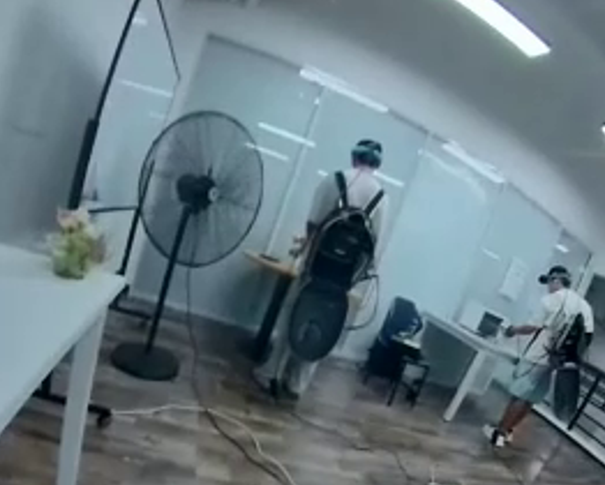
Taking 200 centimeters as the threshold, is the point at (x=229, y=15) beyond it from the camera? yes
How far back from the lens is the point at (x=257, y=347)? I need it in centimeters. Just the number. 277
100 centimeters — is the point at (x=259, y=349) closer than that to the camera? no
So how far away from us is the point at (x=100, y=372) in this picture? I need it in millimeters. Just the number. 1600
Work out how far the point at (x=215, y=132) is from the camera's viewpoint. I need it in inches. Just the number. 72
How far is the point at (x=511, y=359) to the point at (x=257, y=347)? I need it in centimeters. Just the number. 238
